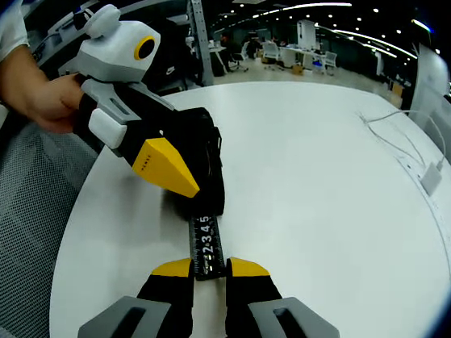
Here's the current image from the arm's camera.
Q1. How much jaw opening does the tape measure require, in centimetres?
A1. 2.3 centimeters

Q2. From this vantage point, how far off is the tape measure, in centimetres?
A2. 13.4 centimeters

